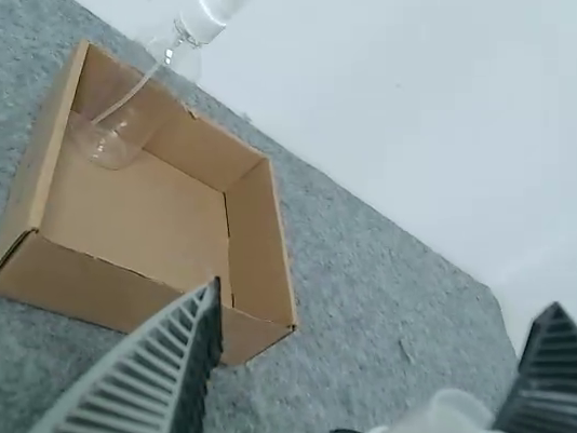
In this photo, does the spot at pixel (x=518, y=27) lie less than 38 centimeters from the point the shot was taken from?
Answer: nope
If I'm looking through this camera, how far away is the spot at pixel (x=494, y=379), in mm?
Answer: It's about 624 millimeters away.
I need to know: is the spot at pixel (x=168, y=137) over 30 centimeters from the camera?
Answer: yep
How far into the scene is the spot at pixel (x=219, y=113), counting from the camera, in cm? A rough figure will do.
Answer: Roughly 49 centimeters.
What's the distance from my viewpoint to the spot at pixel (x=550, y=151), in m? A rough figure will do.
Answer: That's 0.63 meters.
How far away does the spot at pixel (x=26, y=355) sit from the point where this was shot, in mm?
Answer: I'd estimate 218 millimeters.
